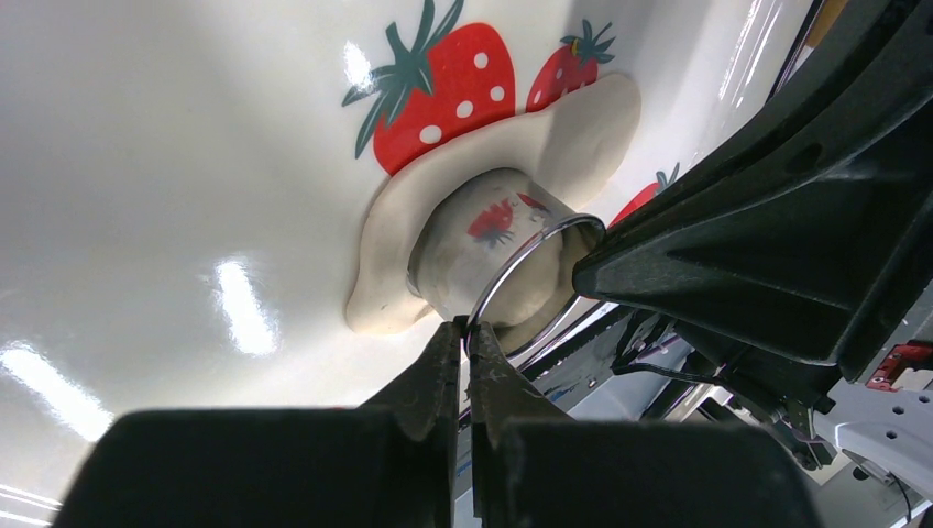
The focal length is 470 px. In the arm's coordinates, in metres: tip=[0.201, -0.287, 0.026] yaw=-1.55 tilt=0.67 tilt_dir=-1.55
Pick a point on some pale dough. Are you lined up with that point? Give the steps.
Pale dough: at (561, 143)
Going straight down, the gripper lands at: (432, 296)
Offset right in the image ≈ 0.062 m
Offset up in the image ≈ 0.029 m
Image right, in the arm's axes = (cos(yaw), sin(yaw)) = (cos(-1.55), sin(-1.55)) = (0.021, -1.000)
Image up, in the arm's axes = (-sin(yaw), cos(yaw)) = (1.000, 0.021)
Move = offset right · image right + offset up · image up = 0.062 · (0.021, -1.000) + 0.029 · (1.000, 0.021) = (0.030, -0.061) m
New position = tip + move = (0.201, -0.287) + (0.030, -0.061) = (0.231, -0.348) m
Distance to move = √(0.030² + (-0.061)²) = 0.068 m
Lined up (within 0.02 m)? 0.068 ≥ 0.02, so no
